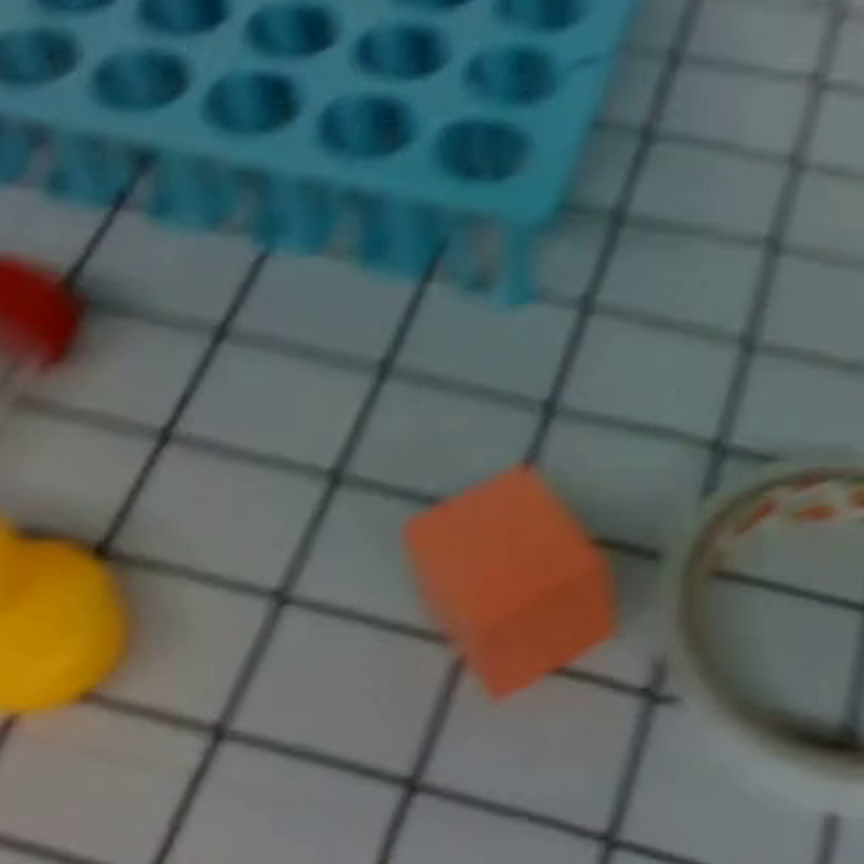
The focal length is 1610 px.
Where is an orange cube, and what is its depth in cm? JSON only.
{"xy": [516, 582], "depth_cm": 37.3}
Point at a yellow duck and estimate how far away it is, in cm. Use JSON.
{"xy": [20, 620], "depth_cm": 38.1}
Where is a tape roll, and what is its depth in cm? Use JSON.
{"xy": [830, 774], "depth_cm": 36.8}
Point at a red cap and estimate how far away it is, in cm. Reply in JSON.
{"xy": [20, 308], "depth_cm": 44.4}
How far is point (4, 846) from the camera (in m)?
0.374
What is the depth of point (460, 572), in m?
0.376
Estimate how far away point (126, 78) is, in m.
0.472
